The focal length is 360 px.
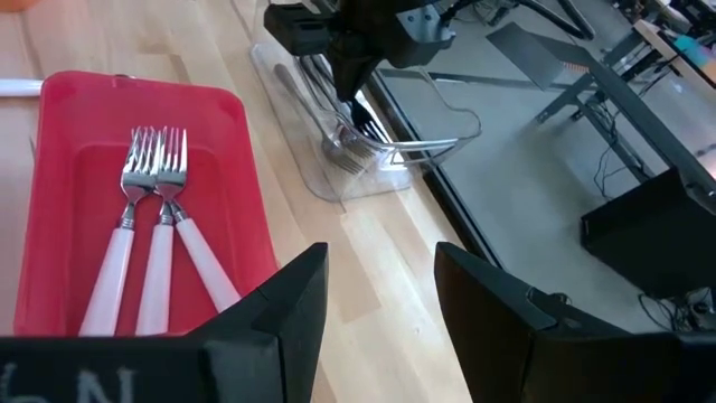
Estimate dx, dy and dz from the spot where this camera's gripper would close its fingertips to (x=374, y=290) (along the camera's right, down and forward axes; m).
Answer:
(0.006, 0.067, 0.225)

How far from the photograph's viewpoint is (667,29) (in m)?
2.19

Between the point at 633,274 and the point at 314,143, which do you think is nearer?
the point at 314,143

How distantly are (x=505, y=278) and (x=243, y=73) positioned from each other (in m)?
0.40

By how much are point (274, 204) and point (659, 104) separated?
3.49 metres

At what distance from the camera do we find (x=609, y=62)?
233.8 centimetres

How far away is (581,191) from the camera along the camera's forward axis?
2.42 metres

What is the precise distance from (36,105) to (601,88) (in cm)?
289.8

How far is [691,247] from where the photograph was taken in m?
1.82

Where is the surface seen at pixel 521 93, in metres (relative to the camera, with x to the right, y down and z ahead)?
(1.309, -0.816, 2.850)

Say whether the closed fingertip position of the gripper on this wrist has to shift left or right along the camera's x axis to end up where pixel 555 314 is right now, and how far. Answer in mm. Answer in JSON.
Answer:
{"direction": "right", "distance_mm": 25}

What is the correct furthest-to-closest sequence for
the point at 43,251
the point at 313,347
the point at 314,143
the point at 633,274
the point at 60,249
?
the point at 633,274, the point at 314,143, the point at 60,249, the point at 43,251, the point at 313,347

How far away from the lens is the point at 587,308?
184.2 centimetres

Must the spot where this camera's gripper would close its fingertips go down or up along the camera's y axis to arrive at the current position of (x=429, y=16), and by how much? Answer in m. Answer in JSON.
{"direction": "up", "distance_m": 0.165}

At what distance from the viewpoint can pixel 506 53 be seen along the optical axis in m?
3.12

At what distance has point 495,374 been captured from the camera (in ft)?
0.24

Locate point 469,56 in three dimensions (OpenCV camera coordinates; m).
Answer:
(0.872, -1.078, 2.781)

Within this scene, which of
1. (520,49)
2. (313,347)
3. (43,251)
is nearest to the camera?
(313,347)

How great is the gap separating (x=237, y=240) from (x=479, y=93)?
2.55m

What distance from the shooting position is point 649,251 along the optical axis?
1.93 meters

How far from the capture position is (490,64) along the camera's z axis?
2874 millimetres

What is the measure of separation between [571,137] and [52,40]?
3164 millimetres

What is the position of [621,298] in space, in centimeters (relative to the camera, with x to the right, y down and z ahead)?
(147.9, 56.3, 200.2)

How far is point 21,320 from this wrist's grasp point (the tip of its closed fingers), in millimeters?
178

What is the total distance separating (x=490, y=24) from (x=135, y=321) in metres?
3.80

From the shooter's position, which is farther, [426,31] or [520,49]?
[520,49]

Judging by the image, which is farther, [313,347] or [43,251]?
[43,251]
